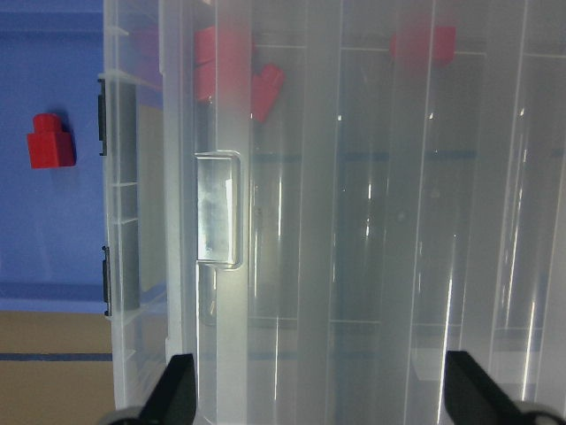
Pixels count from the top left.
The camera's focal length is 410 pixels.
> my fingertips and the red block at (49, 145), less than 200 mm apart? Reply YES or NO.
NO.
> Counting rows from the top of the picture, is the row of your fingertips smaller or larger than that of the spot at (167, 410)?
Smaller.
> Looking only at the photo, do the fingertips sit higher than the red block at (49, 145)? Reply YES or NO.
NO.
